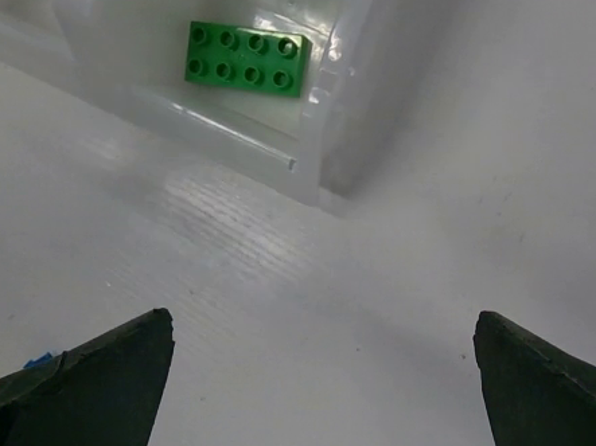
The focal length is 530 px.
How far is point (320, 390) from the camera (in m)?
0.310
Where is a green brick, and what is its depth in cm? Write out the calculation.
Pixel: (244, 57)
Opposite edges: (188, 51), (308, 68)
Size in the image = √((308 − 188)² + (68 − 51)²) = 121 px
True size ≈ 6.6 cm
Distance from the camera = focal length × true size ÷ size in the image = 530 × 6.6 ÷ 121 = 28.9 cm
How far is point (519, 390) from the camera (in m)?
0.112
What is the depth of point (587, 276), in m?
0.267
